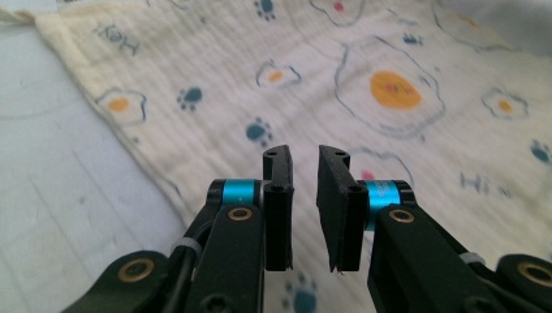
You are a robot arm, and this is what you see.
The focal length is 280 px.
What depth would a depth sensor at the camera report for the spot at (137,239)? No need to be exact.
~120 millimetres.
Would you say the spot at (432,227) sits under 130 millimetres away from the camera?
Yes.
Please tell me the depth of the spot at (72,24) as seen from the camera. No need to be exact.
~184 millimetres.
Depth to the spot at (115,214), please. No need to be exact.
~124 millimetres.
